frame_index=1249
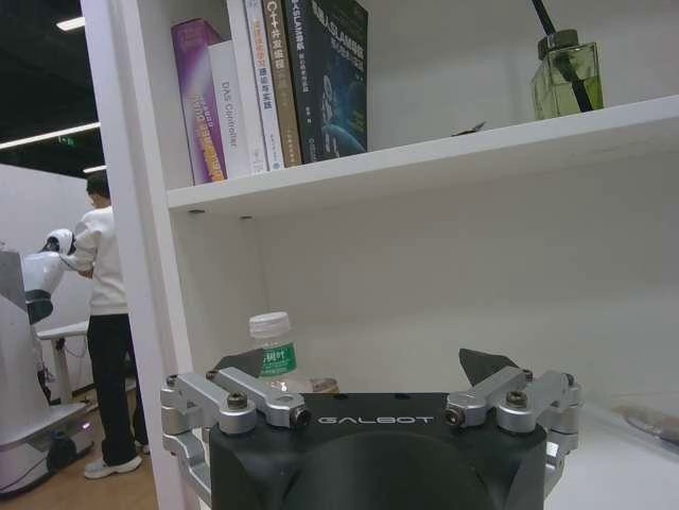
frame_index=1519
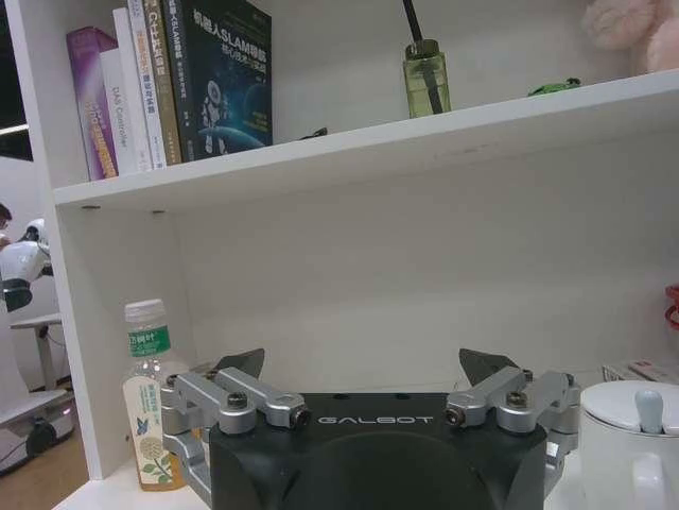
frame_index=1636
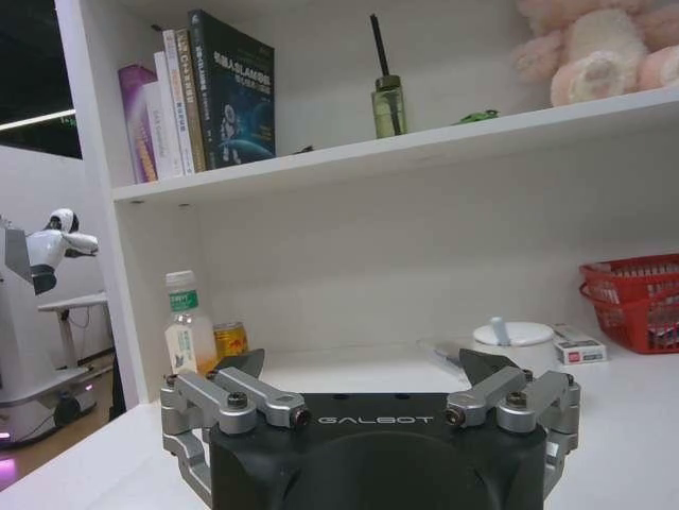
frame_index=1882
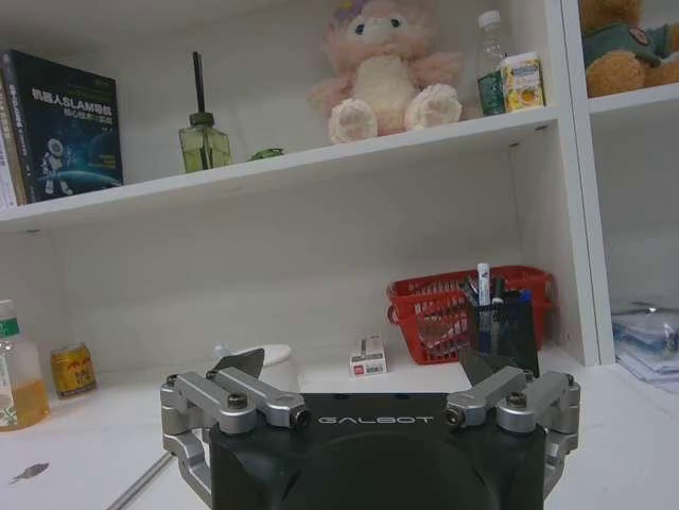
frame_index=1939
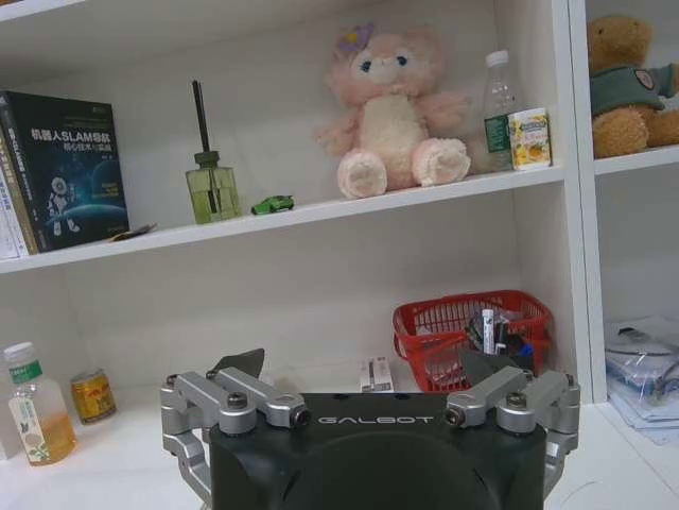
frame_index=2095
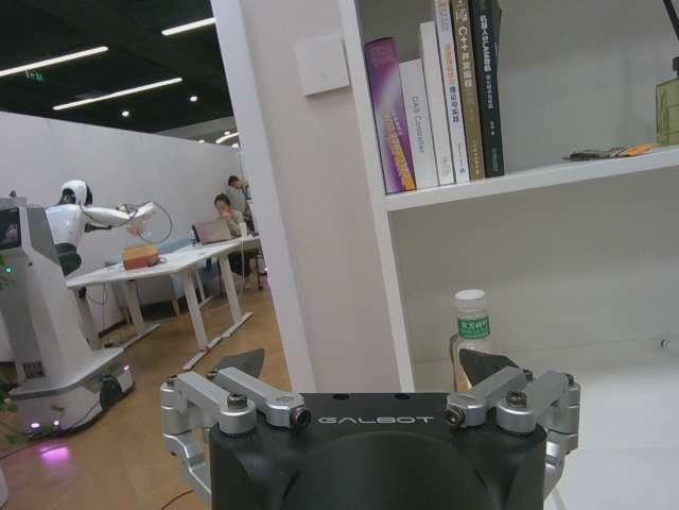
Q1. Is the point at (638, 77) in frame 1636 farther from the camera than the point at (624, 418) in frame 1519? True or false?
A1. True.

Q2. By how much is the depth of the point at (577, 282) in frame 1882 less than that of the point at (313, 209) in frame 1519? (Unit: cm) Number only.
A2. 11.2

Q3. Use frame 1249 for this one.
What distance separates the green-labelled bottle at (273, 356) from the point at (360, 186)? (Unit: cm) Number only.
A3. 20.8

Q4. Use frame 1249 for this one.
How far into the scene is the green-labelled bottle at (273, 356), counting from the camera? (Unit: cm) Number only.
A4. 40.3

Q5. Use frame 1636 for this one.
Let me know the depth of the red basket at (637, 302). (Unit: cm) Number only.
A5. 56.6

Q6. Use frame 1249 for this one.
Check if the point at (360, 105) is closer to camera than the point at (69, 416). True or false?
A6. True.

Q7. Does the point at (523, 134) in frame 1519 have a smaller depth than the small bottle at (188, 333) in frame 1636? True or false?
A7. True.

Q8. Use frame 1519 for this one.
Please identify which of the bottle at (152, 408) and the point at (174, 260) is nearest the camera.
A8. bottle at (152, 408)

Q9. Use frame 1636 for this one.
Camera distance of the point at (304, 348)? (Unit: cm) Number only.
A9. 85.1

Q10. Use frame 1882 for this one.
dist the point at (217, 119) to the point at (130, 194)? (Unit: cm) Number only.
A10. 28.6

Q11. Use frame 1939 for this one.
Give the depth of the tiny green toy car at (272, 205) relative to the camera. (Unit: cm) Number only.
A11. 63.0

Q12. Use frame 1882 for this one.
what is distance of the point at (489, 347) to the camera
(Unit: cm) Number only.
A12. 53.7

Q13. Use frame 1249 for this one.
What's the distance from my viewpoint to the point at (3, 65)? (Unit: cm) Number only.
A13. 460.5

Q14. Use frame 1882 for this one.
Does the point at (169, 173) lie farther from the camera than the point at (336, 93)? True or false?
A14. True.

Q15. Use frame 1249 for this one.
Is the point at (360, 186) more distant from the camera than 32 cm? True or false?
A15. True.

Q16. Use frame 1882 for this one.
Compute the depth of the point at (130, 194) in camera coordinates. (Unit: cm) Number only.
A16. 61.1

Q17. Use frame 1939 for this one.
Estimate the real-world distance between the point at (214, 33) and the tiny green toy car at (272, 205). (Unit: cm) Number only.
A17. 35.2

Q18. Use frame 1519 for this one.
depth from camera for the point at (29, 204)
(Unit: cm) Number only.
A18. 380.5

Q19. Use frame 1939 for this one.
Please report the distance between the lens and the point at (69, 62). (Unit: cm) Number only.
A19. 74.2

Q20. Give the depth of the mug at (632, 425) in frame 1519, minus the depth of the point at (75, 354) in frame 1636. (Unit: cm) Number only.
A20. -318.3

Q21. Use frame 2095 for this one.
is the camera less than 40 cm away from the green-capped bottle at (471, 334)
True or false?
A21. False.

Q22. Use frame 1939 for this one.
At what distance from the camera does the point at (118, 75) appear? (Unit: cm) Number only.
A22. 79.9

